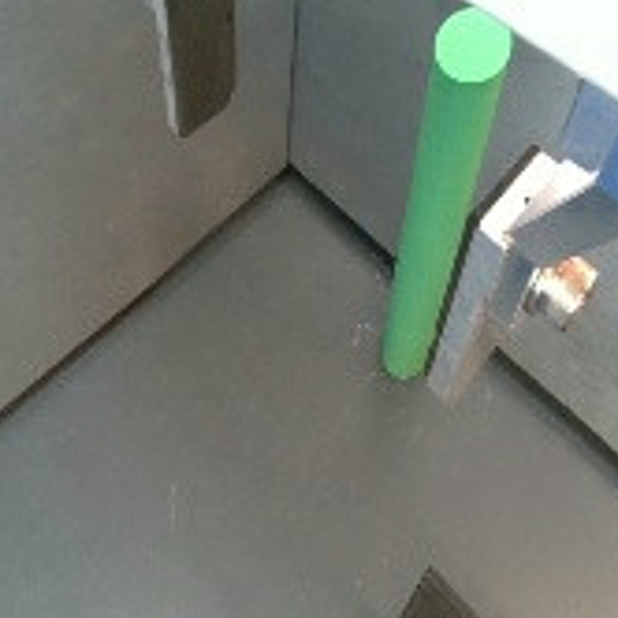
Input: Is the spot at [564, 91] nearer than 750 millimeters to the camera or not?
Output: yes
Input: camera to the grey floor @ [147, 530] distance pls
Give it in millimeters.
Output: 289 millimeters
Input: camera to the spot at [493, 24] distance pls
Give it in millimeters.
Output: 244 millimeters
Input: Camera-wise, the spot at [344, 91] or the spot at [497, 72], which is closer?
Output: the spot at [497, 72]
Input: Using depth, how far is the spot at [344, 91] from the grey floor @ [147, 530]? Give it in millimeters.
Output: 245 millimeters
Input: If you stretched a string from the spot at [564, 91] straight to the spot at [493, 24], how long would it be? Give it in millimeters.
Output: 115 millimeters
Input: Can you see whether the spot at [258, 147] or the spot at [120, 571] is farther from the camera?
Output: the spot at [258, 147]
